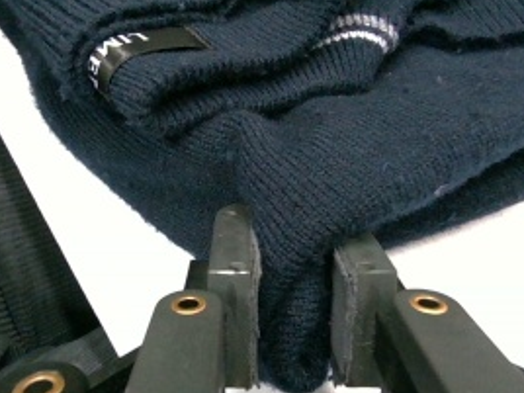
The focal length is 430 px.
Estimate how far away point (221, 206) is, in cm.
10.5
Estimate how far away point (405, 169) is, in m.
0.09
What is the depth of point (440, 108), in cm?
10.5
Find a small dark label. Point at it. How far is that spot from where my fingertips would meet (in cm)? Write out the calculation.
Where the fingertips would meet: at (281, 233), depth ≈ 11.2 cm
Small dark label: at (133, 43), depth ≈ 9.4 cm
Forward = object depth - fingertip depth = 9.4 - 11.2 = -1.8 cm
Right of the fingertips ≈ -3.4 cm
Down from the fingertips ≈ -4.3 cm
Distance = √(forward² + right² + down²) = √((-1.8)² + (-3.4)² + (-4.3)²) = 5.8 cm
